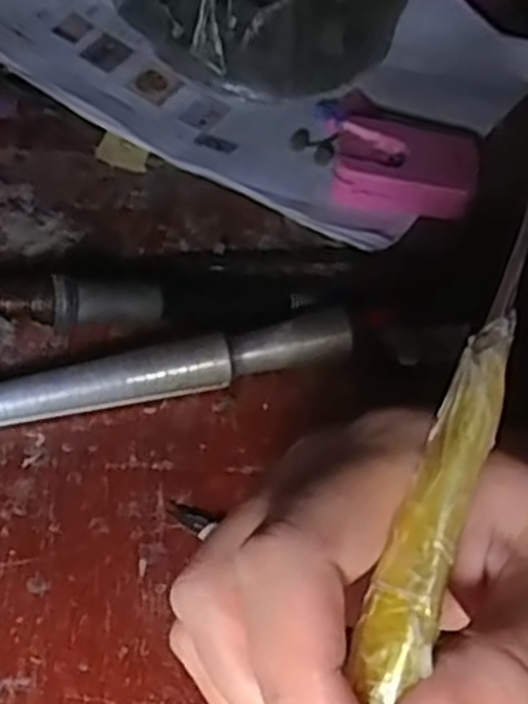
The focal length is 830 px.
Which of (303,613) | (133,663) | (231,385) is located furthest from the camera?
(231,385)

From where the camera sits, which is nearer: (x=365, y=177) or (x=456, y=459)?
(x=456, y=459)

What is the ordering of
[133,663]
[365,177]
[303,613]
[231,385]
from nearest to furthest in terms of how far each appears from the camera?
[303,613] < [133,663] < [231,385] < [365,177]

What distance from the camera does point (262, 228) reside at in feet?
1.467

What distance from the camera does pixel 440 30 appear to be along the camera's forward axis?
572mm

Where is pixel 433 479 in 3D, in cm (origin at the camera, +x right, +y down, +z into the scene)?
(3.1, 2.5, 15.9)

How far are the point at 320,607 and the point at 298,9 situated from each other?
0.382 meters

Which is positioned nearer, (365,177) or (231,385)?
(231,385)

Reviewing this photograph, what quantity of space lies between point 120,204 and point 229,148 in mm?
71

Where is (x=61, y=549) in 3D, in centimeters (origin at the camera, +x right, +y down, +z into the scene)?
(-7.8, 7.6, 30.6)

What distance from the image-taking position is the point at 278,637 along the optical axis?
145 millimetres

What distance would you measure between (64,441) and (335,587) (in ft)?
0.708

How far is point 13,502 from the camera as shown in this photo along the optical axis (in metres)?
0.317

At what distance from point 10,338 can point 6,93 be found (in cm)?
18.6

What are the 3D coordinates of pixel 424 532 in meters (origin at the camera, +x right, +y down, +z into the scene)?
(0.030, 0.034, 0.155)

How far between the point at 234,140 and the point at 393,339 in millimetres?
160

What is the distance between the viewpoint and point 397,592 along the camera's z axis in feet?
0.507

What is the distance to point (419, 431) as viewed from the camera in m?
0.176

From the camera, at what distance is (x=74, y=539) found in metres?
0.310

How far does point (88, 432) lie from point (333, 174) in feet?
0.636

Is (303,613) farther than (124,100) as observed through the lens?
No

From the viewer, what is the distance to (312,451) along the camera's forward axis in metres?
0.190

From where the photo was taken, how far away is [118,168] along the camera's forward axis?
1.529ft
